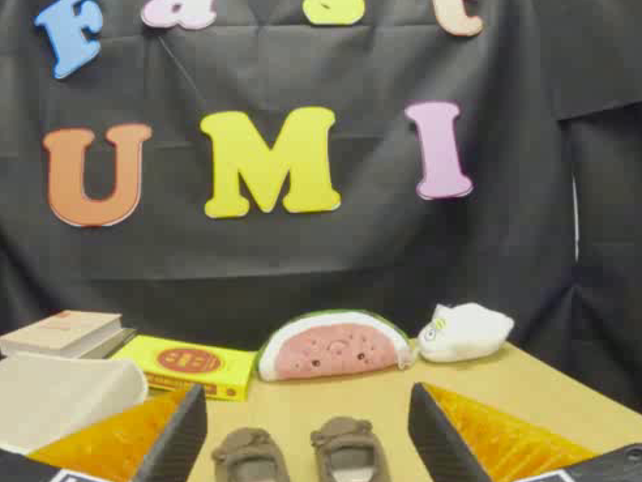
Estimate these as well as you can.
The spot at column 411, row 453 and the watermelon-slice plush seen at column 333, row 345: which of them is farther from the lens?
The watermelon-slice plush seen at column 333, row 345.

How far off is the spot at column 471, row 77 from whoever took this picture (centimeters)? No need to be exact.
Roughly 110 cm.

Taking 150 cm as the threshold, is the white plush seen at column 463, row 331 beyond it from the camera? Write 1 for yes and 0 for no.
0

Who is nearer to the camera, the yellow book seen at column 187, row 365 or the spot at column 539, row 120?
The yellow book seen at column 187, row 365.

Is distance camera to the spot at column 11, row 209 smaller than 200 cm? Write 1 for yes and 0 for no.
1

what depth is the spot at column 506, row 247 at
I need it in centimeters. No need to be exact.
Roughly 115 cm.

